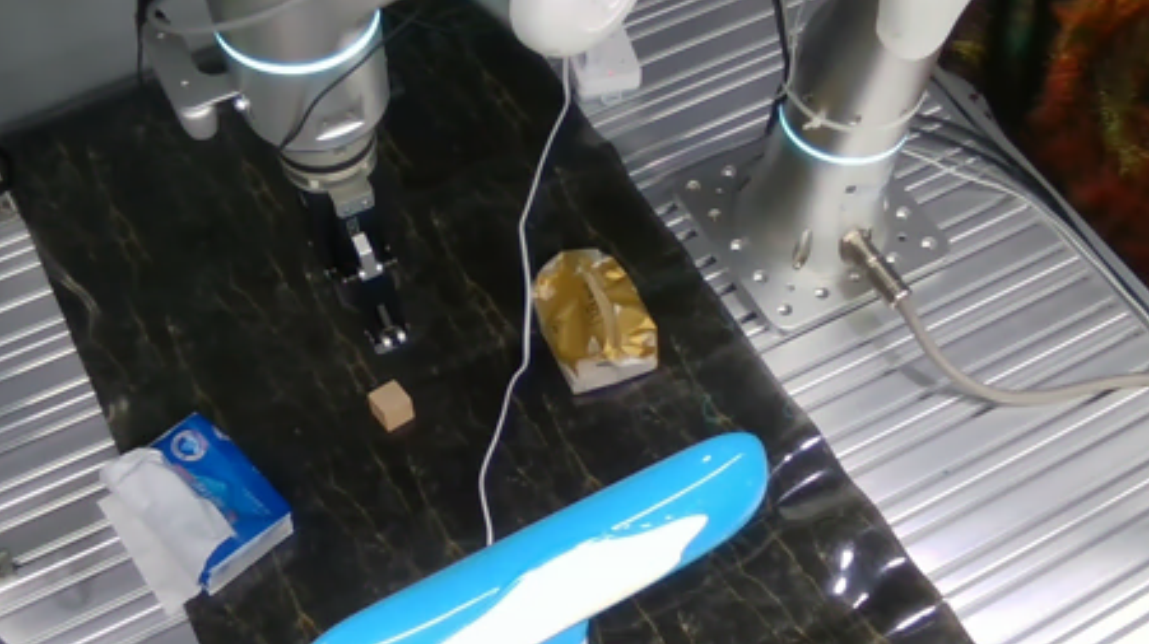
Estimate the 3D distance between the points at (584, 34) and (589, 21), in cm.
0.8
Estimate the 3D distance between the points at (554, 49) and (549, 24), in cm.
2.3
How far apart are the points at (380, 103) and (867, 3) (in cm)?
42.5
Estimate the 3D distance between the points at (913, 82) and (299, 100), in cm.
56.4
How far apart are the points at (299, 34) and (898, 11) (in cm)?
49.8
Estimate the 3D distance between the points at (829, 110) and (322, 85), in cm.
51.8
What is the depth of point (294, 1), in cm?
65.1
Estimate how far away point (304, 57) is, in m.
0.69
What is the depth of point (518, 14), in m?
0.64
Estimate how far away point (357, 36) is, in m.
0.70
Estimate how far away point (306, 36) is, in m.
0.68
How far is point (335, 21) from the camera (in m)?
0.68
